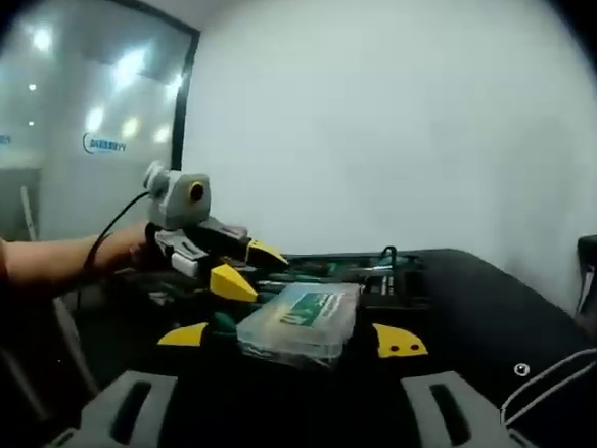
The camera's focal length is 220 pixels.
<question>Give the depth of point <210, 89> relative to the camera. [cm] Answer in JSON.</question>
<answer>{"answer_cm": 92.6}</answer>
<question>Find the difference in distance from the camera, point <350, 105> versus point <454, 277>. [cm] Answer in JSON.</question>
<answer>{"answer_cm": 40.0}</answer>
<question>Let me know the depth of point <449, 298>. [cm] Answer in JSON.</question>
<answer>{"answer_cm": 18.8}</answer>
